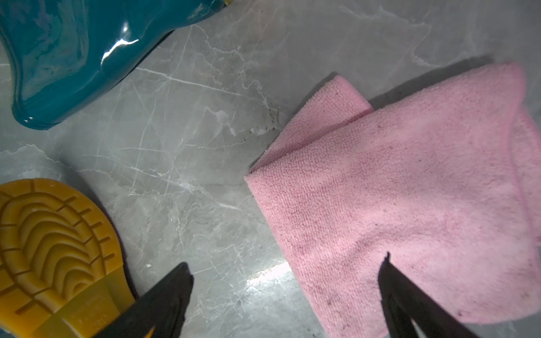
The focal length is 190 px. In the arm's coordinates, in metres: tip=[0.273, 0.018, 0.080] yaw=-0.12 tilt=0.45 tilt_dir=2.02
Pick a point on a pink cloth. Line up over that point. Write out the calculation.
Pink cloth: pixel (414, 178)
Going straight down, the gripper lands at: (291, 235)
Offset right in the picture ≈ 0.081 m
Offset up in the picture ≈ 0.040 m
Picture right, in the arm's axes = (cos(yaw), sin(yaw)) = (cos(-0.12), sin(-0.12)) = (0.993, -0.120)
Picture up, in the arm's axes = (-sin(yaw), cos(yaw)) = (0.120, 0.993)
Move = offset right × picture right + offset up × picture up = 0.081 × (0.993, -0.120) + 0.040 × (0.120, 0.993) = (0.085, 0.030) m
Target = tip + move = (0.273, 0.018) + (0.085, 0.030) = (0.358, 0.048) m
Length of the move = √(0.085² + 0.030²) = 0.090 m
Lined up before moving (within 0.02 m)? 0.090 ≥ 0.02, so no
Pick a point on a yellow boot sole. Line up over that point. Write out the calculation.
Yellow boot sole: pixel (64, 290)
Going straight down, the gripper lands at: (291, 235)
Offset right in the picture ≈ -0.196 m
Offset up in the picture ≈ -0.057 m
Picture right, in the arm's axes = (cos(yaw), sin(yaw)) = (cos(-0.12), sin(-0.12)) = (0.993, -0.120)
Picture up, in the arm's axes = (-sin(yaw), cos(yaw)) = (0.120, 0.993)
Move = offset right × picture right + offset up × picture up = -0.196 × (0.993, -0.120) + (-0.057) × (0.120, 0.993) = (-0.201, -0.033) m
Target = tip + move = (0.273, 0.018) + (-0.201, -0.033) = (0.072, -0.015) m
Length of the move = √((-0.201)² + (-0.033)²) = 0.204 m
Lined up before moving (within 0.02 m)? 0.204 ≥ 0.02, so no
